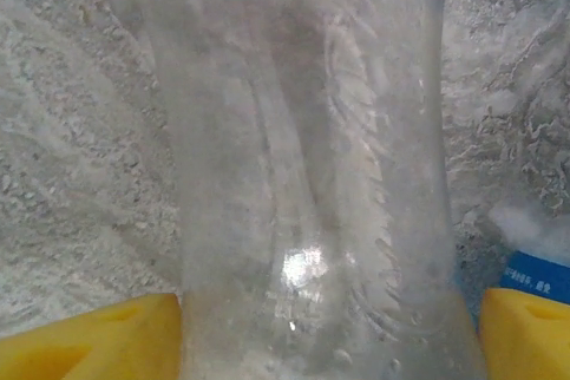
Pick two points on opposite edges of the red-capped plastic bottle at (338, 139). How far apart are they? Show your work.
True span ≈ 7.4 cm
Edge pixels: (174, 153), (441, 131)
Span in the image = √((441 − 174)² + (153 − 131)²) = 268 px
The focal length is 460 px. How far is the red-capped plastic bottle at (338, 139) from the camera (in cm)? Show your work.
Depth = focal length × true span ÷ span in the image = 460 × 7.4 ÷ 268 = 12.7 cm
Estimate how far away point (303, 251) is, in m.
0.108
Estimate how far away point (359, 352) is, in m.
0.095
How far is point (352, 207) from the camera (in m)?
0.113
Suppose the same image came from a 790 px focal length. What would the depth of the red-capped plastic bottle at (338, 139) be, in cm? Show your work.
Depth = focal length × true span ÷ span in the image = 790 × 7.4 ÷ 268 = 21.8 cm
